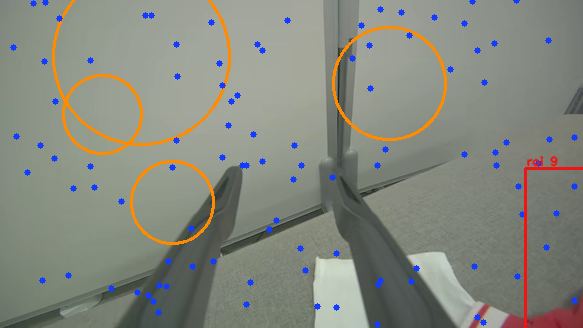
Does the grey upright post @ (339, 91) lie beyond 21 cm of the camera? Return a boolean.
True

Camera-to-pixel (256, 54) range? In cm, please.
Roughly 37.4 cm.

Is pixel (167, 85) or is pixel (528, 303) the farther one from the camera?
Pixel (167, 85).

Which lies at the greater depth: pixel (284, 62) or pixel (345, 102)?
Pixel (345, 102).

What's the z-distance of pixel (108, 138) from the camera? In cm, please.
Roughly 37.1 cm.

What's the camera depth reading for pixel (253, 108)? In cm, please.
Roughly 42.1 cm.

